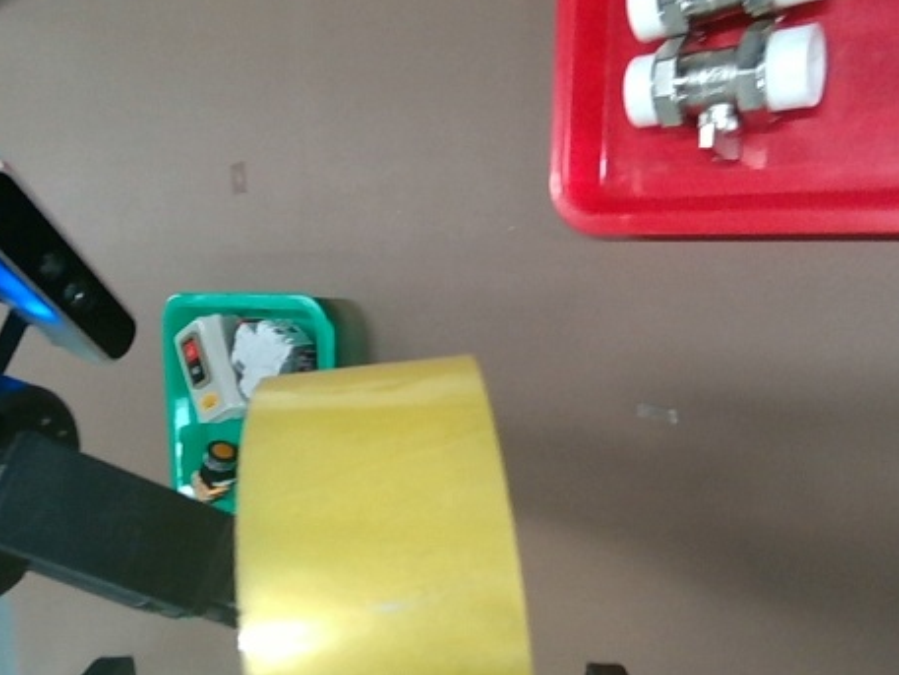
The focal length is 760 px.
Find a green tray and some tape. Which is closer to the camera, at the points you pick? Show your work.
Green tray: at (187, 433), depth: about 82.3 cm
Tape: at (384, 644), depth: about 13.3 cm
Compare the depths: 13.3 < 82.3
Closer to the camera: tape
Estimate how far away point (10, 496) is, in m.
0.204
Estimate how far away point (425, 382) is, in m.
0.166
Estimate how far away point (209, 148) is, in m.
0.783
